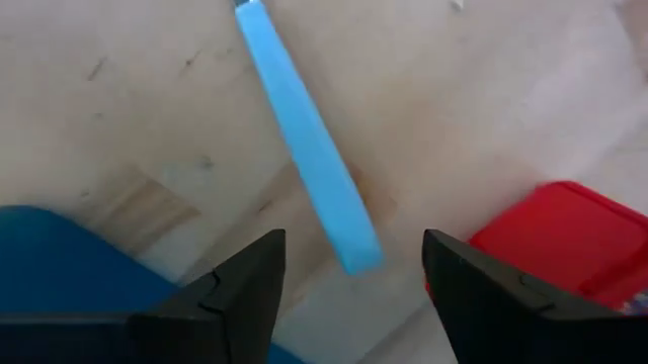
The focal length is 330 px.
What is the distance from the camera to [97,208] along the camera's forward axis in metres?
0.11

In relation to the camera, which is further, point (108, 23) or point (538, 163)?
point (538, 163)

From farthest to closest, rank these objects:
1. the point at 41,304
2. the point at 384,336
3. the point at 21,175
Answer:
the point at 384,336 > the point at 21,175 > the point at 41,304

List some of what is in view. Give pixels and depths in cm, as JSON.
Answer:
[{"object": "red spice tin", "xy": [552, 238], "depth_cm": 10.4}, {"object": "blue spoon handle", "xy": [303, 152], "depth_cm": 9.9}]

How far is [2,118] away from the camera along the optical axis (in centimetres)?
9.6

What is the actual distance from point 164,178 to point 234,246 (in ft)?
0.11

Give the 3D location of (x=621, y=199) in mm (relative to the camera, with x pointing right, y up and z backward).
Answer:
(121, -6, -133)

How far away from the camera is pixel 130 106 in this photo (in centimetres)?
9.8

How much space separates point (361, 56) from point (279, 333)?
114 millimetres

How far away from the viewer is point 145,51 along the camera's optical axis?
0.305ft

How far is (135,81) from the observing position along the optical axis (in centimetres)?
9.6

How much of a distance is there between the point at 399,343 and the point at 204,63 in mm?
140

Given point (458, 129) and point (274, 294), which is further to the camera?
point (458, 129)

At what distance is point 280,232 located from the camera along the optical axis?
0.10 m

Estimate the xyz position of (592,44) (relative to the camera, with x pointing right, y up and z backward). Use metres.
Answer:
(0.088, 0.046, -0.107)

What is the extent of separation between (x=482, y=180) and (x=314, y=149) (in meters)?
0.07

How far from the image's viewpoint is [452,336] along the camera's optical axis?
87 mm

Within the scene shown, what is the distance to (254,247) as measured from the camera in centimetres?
8.9
